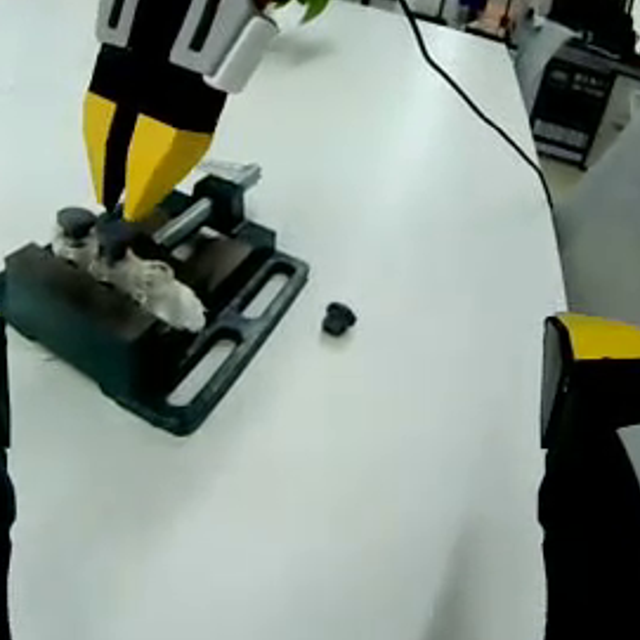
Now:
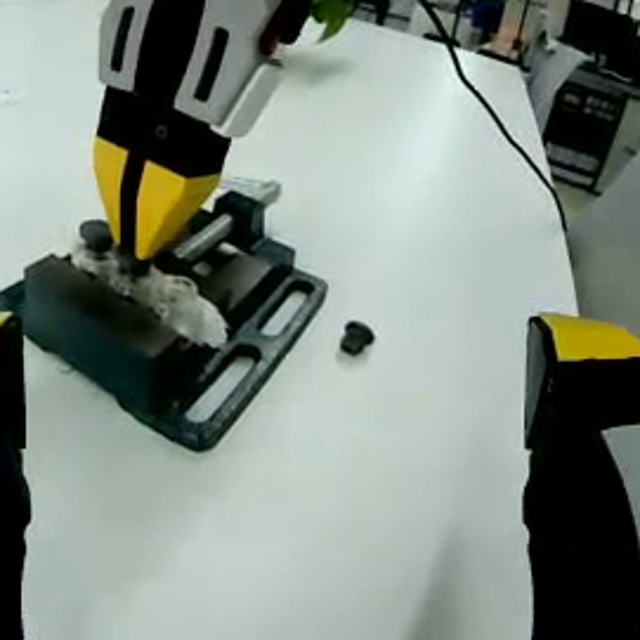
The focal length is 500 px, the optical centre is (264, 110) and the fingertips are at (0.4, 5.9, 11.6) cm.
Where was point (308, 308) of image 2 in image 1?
[289, 290]
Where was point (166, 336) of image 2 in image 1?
[144, 321]
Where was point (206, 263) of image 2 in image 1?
[186, 246]
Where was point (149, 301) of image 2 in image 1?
[127, 286]
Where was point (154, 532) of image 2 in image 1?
[140, 521]
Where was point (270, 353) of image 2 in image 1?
[251, 336]
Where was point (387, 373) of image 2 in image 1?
[371, 355]
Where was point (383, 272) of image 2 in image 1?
[368, 253]
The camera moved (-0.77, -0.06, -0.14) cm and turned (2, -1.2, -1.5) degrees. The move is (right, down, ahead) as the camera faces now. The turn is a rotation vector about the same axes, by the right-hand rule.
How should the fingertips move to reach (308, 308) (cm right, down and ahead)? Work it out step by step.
In image 1: (289, 290)
Lens distortion: too large to triangulate
Depth by eye ≈ 28.2 cm
Right of the camera ≈ 2.6 cm
Down from the camera ≈ 11.8 cm
From the fingertips = (right, down, depth) − fingertips = (2.6, 11.8, 28.2) − (0.4, 5.9, 11.6) = (2.2, 5.9, 16.6) cm
Between the fingers? no
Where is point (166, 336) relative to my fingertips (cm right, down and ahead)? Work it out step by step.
In image 1: (144, 321)
Lens distortion: too large to triangulate
Depth by eye ≈ 19.1 cm
Right of the camera ≈ -4.1 cm
Down from the camera ≈ 9.5 cm
From the fingertips = (right, down, depth) − fingertips = (-4.1, 9.5, 19.1) − (0.4, 5.9, 11.6) = (-4.5, 3.6, 7.5) cm
Between the fingers? no
